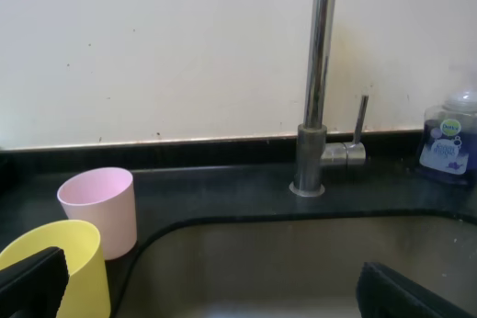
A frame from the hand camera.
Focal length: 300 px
Input: Is the pink cup located at [96, 194] less than 0.48 meters away from the gripper tips or not?
Output: yep
Input: Which way is the yellow cup located at [73, 235] from the gripper, left or right?
Output: left
Input: Left or right of the gripper: the chrome faucet?
Output: right
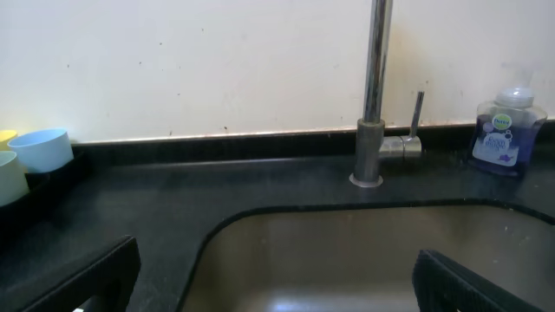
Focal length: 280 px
Input: Is the faucet less than 0.22 meters away from the gripper tips or not?
Output: nope
Input: Which way is the soap bottle from the gripper, left or right?
Output: right
